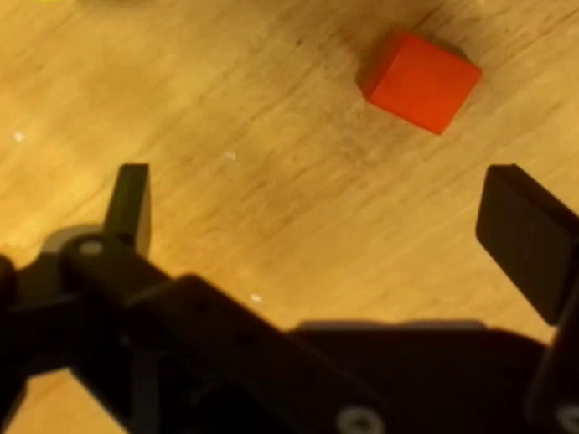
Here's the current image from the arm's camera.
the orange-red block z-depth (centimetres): 22.2
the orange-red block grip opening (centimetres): 3.4
